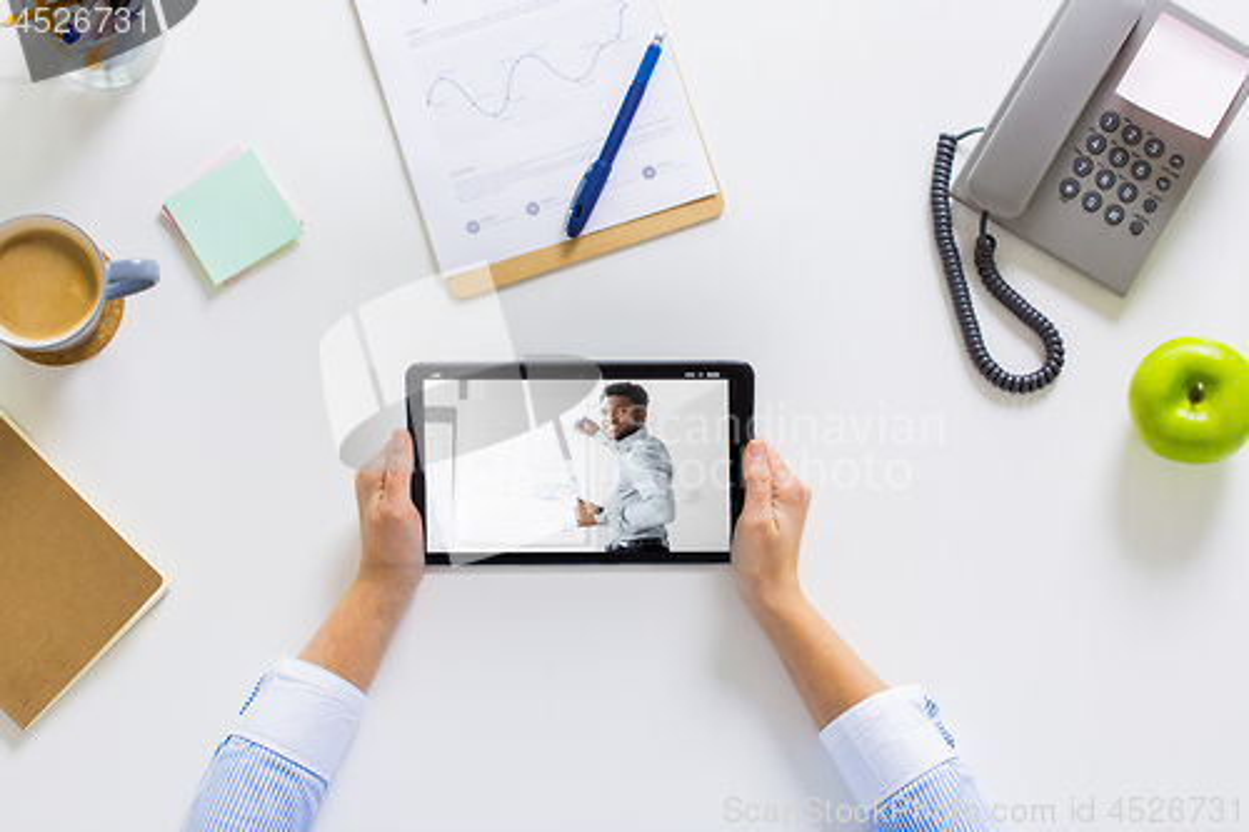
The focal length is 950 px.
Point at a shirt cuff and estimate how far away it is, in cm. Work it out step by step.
Location: (885, 743)
Edges: (838, 768), (930, 720)
Span in pixels = √((930 - 838)² + (768 - 720)²) = 104 px
Actual span ≈ 6.6 cm
Depth = focal length · actual span / span in pixels = 950 · 6.6 / 104 = 60.3 cm
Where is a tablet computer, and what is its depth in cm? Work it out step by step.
Location: (578, 460)
Edges: (418, 463), (740, 458)
Span in pixels = √((740 - 418)² + (463 - 458)²) = 322 px
Actual span ≈ 21.2 cm
Depth = focal length · actual span / span in pixels = 950 · 21.2 / 322 = 62.5 cm
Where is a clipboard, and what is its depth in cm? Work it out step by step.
Location: (593, 241)
Edges: (455, 296), (718, 183)
Span in pixels = √((718 - 455)² + (296 - 183)²) = 286 px
Actual span ≈ 19.1 cm
Depth = focal length · actual span / span in pixels = 950 · 19.1 / 286 = 63.4 cm
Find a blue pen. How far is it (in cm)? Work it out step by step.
Location: (610, 146)
Edges: (570, 236), (663, 36)
Span in pixels = √((663 - 570)² + (236 - 36)²) = 221 px
Actual span ≈ 14.4 cm
Depth = focal length · actual span / span in pixels = 950 · 14.4 / 221 = 61.9 cm
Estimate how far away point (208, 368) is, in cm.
63.1
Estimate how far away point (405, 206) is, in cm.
63.2
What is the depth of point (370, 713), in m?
0.63
